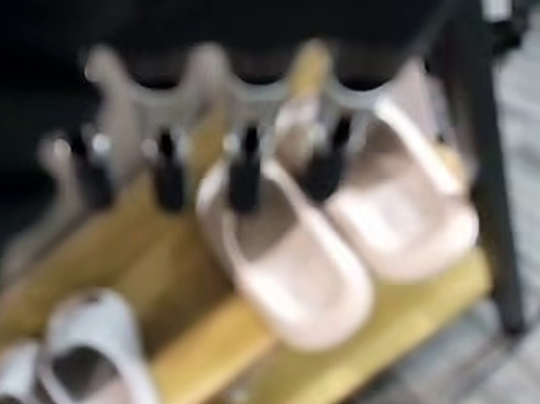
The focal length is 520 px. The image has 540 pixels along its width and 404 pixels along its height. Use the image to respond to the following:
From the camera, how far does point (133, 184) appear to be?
0.579 meters

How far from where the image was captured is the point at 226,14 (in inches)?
3.32

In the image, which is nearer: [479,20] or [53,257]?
[479,20]

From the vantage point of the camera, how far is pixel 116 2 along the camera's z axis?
64 mm

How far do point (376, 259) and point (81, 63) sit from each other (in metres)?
0.397

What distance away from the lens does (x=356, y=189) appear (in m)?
0.482

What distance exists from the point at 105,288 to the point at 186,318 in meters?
0.127

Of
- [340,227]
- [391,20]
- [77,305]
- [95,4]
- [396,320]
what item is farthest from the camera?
[396,320]

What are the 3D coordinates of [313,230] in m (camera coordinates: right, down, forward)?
(0.038, 0.026, 0.469)

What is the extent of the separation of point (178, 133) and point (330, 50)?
53 millimetres

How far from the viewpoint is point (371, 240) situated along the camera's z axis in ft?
1.474

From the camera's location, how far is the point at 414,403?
0.674 metres

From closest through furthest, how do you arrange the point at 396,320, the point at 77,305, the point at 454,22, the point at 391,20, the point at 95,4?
the point at 95,4
the point at 391,20
the point at 454,22
the point at 77,305
the point at 396,320

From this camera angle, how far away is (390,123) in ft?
1.517

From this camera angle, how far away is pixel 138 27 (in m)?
0.083

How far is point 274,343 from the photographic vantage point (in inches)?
18.57

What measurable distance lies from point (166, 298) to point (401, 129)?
28.9 centimetres

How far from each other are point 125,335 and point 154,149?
0.417m

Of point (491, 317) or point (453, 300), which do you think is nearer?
point (453, 300)

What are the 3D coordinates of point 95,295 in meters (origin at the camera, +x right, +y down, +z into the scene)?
(-0.201, 0.106, 0.577)

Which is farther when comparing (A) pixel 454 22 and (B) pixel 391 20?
(A) pixel 454 22

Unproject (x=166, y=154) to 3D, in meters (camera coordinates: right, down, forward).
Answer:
(-0.029, -0.013, 0.146)

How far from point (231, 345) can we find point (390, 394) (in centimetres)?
30.7
